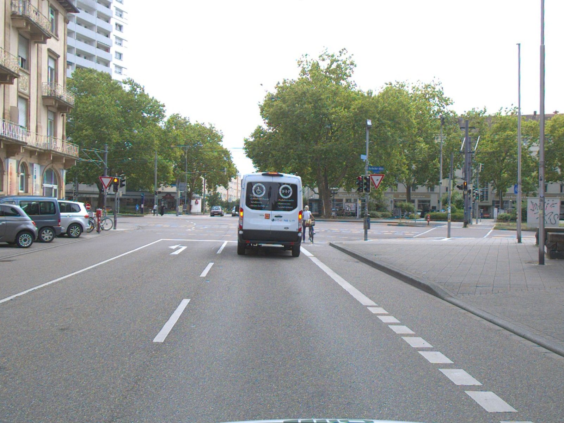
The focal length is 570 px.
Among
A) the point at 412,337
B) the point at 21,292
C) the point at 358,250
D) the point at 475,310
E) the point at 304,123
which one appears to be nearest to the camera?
the point at 412,337

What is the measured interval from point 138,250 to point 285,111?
5124cm

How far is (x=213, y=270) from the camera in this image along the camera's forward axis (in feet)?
44.2

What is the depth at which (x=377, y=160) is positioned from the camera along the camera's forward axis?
67.8 m

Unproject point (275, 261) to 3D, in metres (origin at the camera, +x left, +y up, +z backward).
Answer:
(0.17, -1.36, -16.48)

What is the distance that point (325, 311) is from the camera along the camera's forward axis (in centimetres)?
852

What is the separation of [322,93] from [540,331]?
216 feet

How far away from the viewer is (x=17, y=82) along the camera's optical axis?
34869 millimetres

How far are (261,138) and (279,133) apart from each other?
8.41ft

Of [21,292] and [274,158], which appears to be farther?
[274,158]

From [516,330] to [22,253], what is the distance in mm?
16685

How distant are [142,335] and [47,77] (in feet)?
123

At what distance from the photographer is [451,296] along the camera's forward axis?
10047mm

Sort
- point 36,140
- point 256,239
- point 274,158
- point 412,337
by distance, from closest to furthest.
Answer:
point 412,337 → point 256,239 → point 36,140 → point 274,158

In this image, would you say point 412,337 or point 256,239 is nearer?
point 412,337

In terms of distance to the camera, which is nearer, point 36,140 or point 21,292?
point 21,292

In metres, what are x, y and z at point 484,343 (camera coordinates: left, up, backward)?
(-2.35, -1.46, -6.54)

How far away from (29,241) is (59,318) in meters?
14.1

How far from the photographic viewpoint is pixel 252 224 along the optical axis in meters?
17.4

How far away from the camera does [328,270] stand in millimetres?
14394

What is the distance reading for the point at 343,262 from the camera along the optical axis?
16.9m

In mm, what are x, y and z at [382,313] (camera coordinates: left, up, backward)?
(-1493, -1441, -8407)

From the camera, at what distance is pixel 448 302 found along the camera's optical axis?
9.64 metres
